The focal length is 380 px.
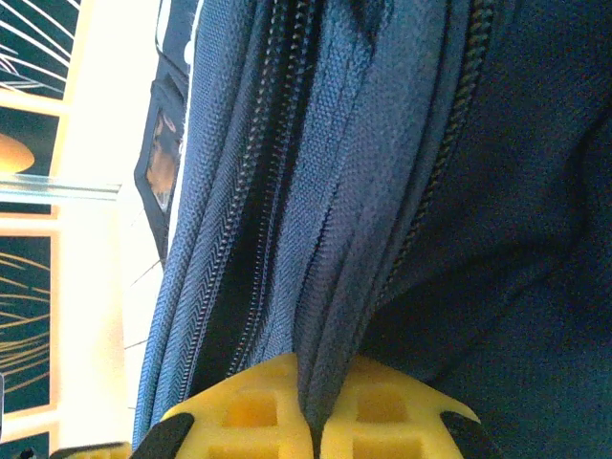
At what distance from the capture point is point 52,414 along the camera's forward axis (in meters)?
0.64

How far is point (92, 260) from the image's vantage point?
2.462 ft

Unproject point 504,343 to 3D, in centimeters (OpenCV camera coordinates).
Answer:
(4.9, 2.7, 9.2)

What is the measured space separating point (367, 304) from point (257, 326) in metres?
0.03

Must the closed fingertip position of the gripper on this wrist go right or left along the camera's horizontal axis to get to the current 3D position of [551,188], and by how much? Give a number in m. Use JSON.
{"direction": "right", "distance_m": 0.052}

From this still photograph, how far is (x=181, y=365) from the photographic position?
3.38 inches

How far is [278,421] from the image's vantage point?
0.202 ft

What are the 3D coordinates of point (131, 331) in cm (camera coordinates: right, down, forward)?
(-29.6, 16.6, 63.8)

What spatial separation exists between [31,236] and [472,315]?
83.2 centimetres

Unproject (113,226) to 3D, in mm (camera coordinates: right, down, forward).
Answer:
(-398, -15, 777)

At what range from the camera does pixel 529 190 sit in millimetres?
83

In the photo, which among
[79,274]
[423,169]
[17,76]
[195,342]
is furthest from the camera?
[79,274]

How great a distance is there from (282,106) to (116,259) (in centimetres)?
77.5

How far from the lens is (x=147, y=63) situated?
48.2cm

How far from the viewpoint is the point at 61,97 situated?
52.3 cm

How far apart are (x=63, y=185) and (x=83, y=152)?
133mm

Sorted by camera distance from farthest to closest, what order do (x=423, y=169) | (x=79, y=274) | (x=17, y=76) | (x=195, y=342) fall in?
1. (x=79, y=274)
2. (x=17, y=76)
3. (x=195, y=342)
4. (x=423, y=169)

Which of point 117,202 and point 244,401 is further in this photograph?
point 117,202

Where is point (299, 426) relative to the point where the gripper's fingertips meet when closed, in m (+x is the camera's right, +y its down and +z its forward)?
(-0.003, -0.004, -0.034)

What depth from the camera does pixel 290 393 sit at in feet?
0.23

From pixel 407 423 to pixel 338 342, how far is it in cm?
1.7

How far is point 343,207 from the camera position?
5.9 centimetres

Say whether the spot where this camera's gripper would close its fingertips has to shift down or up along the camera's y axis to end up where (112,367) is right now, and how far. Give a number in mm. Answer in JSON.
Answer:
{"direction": "down", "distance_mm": 219}

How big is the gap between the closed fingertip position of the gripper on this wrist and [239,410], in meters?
0.03

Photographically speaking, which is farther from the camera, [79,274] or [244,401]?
[79,274]

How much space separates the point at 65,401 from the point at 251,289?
2.500 feet

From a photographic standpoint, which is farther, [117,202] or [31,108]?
[117,202]
